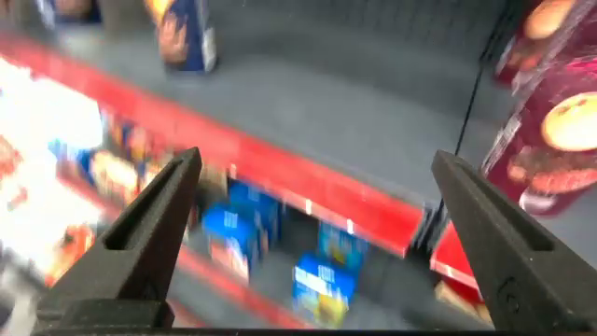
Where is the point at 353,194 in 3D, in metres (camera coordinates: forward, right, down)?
(0.260, 0.048, 0.023)

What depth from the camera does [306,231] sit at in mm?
621

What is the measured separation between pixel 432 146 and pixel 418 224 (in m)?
0.085

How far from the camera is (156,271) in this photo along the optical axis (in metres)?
0.083

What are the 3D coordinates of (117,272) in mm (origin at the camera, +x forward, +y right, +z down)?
(70, -41, 24)

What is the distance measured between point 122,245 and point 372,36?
0.443 metres

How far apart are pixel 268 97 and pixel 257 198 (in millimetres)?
291

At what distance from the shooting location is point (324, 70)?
378mm

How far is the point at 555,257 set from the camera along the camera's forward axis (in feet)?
0.245

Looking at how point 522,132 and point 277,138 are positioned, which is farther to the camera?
point 277,138

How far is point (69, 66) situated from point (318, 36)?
1.081 ft

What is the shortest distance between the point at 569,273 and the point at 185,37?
359 mm

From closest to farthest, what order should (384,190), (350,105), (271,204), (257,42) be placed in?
(384,190) → (350,105) → (257,42) → (271,204)

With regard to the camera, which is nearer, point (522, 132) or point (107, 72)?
point (522, 132)

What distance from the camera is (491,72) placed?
378mm

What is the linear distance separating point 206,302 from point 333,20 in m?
0.589

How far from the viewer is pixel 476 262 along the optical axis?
0.094 meters

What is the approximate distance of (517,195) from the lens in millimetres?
226

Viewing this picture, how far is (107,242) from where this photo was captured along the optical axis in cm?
7.9

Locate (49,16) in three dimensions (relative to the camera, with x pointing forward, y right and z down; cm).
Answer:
(37.4, -30.5, -18.7)

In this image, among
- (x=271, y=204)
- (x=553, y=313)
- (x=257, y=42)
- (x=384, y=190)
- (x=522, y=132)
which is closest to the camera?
(x=553, y=313)

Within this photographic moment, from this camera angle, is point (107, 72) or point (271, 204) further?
point (271, 204)

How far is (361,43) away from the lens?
0.426m
